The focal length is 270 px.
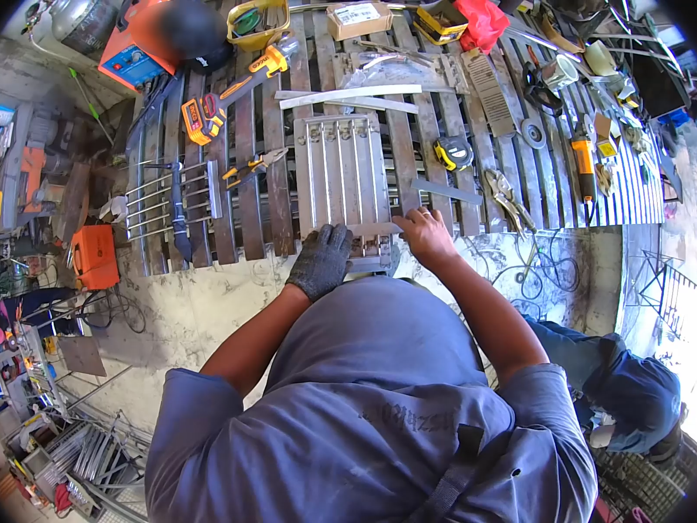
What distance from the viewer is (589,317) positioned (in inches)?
59.80

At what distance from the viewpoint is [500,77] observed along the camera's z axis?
22.11 inches

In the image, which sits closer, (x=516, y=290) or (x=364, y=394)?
(x=364, y=394)

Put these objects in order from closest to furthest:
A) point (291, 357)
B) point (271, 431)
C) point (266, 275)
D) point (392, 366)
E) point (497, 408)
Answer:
1. point (271, 431)
2. point (497, 408)
3. point (392, 366)
4. point (291, 357)
5. point (266, 275)

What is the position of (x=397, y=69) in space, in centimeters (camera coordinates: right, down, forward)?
(13.2, -50.1, 56.2)

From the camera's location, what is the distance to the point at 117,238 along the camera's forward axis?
1.569 metres

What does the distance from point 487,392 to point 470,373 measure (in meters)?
0.066

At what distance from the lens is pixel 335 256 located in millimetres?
514

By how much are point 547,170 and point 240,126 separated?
87.1 cm

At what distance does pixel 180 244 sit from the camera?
57.2 centimetres

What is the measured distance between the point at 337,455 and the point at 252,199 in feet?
1.855

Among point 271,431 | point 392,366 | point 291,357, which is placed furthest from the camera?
point 291,357

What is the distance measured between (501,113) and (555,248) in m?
1.494

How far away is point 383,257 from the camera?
0.615 m

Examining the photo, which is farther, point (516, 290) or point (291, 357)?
point (516, 290)

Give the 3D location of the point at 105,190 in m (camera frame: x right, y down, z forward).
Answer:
(-1.820, -0.556, 1.338)

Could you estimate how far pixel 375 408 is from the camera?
0.244 m

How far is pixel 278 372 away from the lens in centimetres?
37.0

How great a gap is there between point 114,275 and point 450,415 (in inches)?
82.69

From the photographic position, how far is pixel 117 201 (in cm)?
118.5

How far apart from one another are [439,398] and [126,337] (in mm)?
2360

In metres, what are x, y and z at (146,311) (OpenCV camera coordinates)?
(-1.466, 0.355, 1.525)
